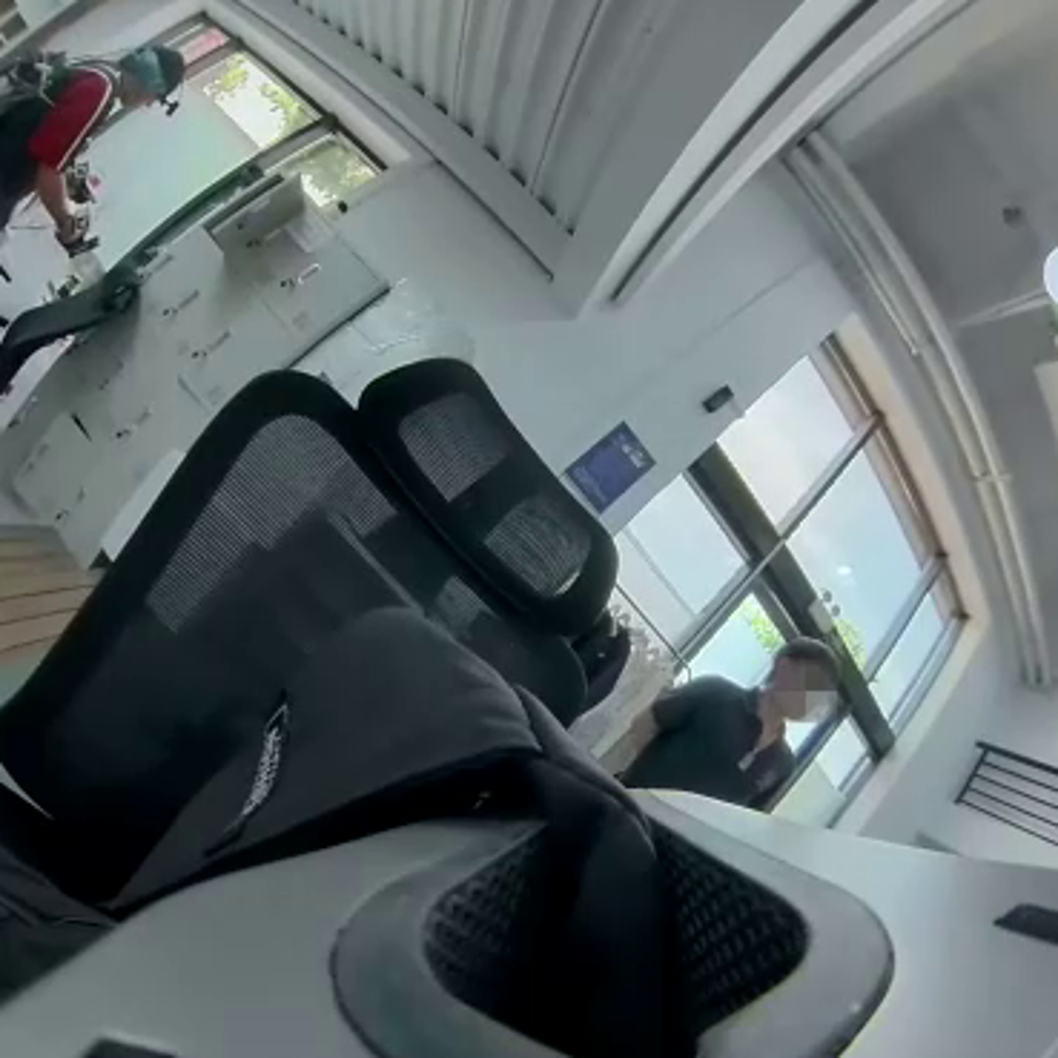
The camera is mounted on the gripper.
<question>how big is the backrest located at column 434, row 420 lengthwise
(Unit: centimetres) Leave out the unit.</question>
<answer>36</answer>
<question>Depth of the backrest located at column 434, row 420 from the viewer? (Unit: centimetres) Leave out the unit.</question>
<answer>45</answer>
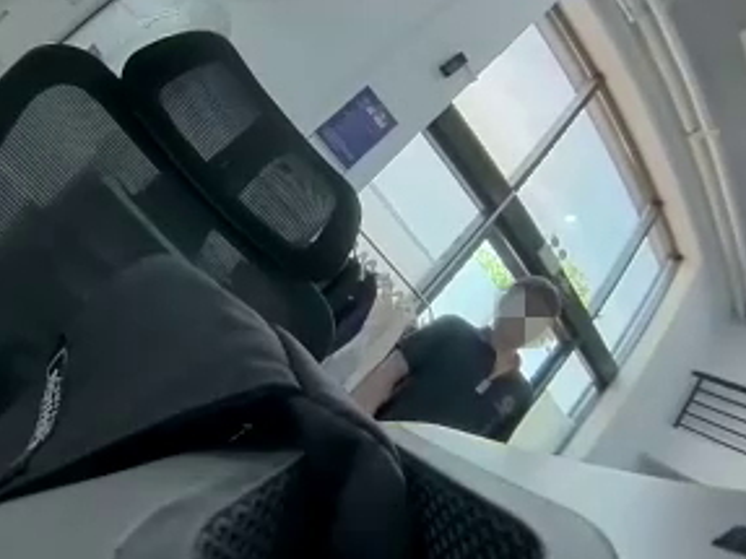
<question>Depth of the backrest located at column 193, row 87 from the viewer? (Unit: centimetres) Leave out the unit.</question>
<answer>44</answer>
